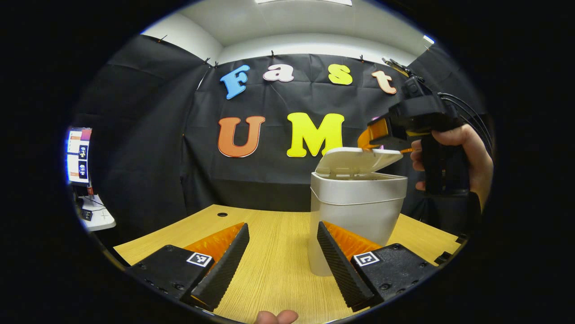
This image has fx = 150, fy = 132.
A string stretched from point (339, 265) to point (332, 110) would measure 34.8 inches.
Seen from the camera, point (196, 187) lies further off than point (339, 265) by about 27.7 inches.
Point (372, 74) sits 29.5 inches from the camera.
